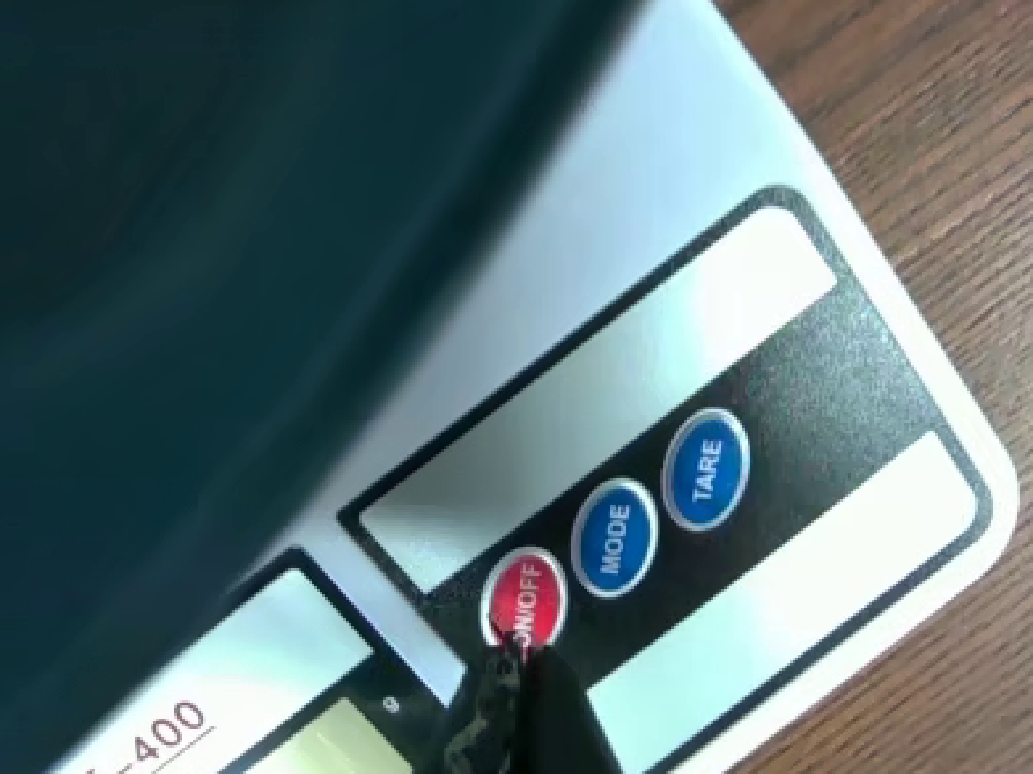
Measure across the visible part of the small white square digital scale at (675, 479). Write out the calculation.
Actual span: about 6.8 cm
Edges: (357, 438), (750, 750)
Apparent span = sqrt((750 - 357)^2 + (750 - 438)^2) = 502 px
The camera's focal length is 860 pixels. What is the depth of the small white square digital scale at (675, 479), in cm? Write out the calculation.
Distance from the camera = focal length * actual span / apparent span = 860 * 6.8 / 502 = 11.6 cm
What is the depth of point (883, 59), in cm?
12.5
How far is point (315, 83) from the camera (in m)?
0.108
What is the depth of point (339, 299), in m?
0.107
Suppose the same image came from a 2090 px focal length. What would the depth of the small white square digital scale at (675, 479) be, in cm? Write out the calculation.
Distance from the camera = focal length * actual span / apparent span = 2090 * 6.8 / 502 = 28.3 cm
